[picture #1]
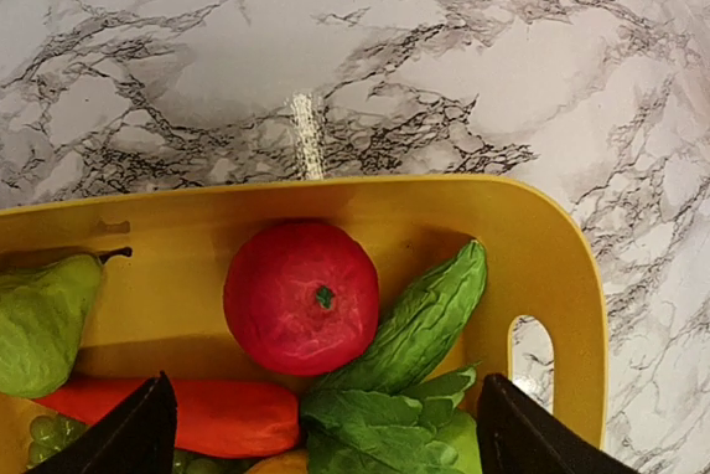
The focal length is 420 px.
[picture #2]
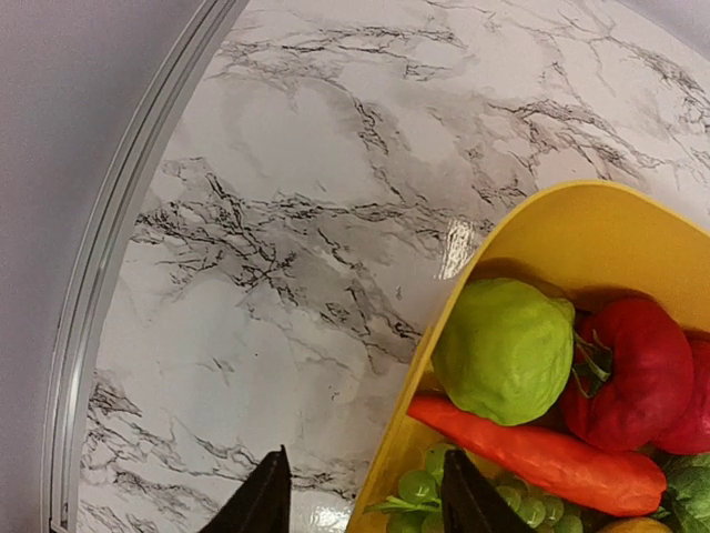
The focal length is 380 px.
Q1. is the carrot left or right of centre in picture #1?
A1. left

